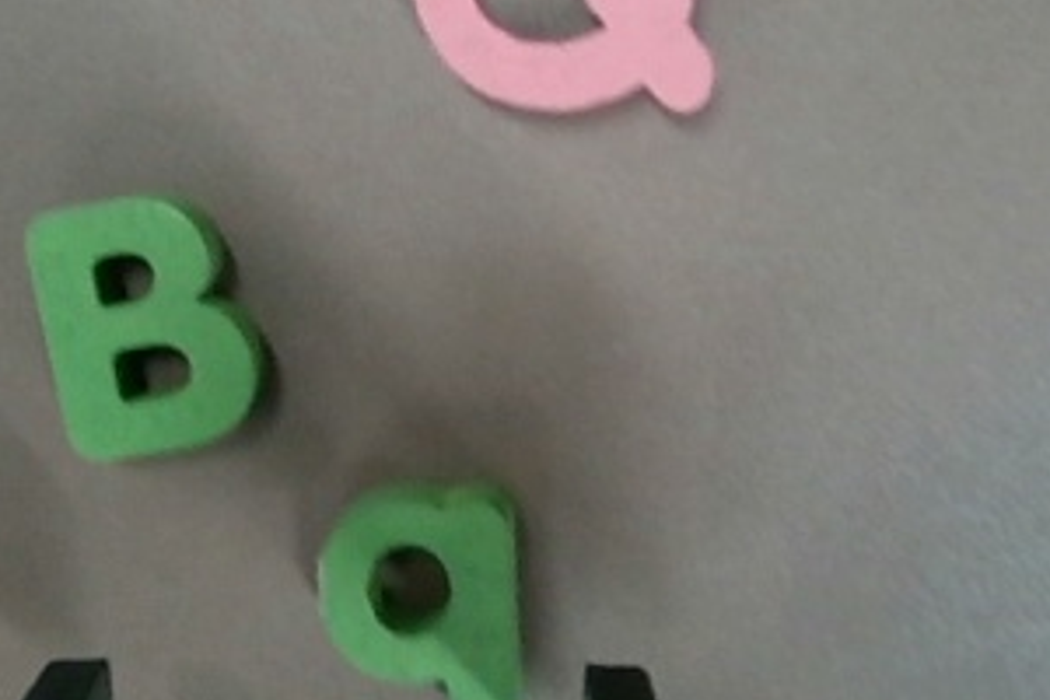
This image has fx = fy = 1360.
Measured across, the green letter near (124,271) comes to 2.4 centimeters.
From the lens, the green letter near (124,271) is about 16.9 centimeters away.
